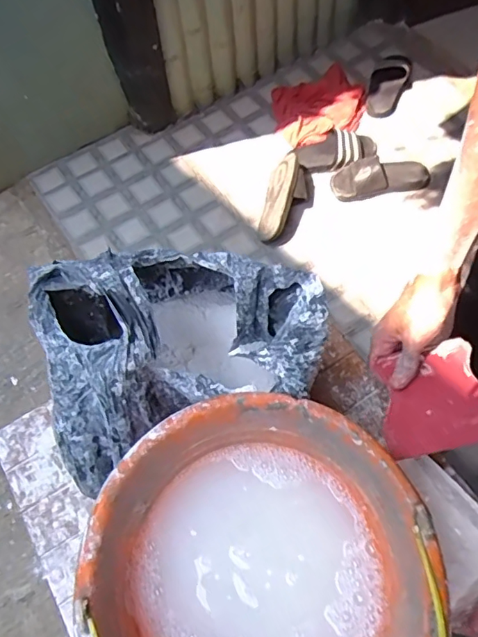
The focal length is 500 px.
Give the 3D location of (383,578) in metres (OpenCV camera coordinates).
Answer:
(0.127, 0.228, 0.443)

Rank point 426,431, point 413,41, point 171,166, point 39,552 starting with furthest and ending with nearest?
point 413,41 → point 171,166 → point 39,552 → point 426,431

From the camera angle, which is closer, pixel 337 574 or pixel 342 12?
pixel 337 574

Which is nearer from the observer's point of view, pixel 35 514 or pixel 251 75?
pixel 35 514

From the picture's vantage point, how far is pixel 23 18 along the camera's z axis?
1.078 meters

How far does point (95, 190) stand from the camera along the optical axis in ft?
4.494

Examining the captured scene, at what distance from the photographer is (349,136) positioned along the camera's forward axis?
1.408 meters

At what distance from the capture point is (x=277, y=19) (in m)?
1.418

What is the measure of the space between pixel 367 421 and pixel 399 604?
0.238 metres

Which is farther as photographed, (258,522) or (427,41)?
(427,41)

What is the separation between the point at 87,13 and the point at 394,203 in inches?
34.98

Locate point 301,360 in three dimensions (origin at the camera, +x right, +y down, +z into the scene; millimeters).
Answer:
(55, 37, 443)

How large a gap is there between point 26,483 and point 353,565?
1.284 ft

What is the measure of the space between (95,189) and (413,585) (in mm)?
1245

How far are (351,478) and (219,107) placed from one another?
1348mm

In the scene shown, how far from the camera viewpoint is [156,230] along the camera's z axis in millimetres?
1323

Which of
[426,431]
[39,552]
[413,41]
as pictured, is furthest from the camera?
[413,41]

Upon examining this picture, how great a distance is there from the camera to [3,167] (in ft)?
4.297

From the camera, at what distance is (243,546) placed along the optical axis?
0.465 meters

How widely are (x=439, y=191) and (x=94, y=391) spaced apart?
117.0cm

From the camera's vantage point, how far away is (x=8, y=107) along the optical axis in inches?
47.18

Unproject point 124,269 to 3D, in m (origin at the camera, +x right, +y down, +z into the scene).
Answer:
(-0.099, -0.042, 0.436)

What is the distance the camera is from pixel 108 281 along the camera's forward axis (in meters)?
0.418
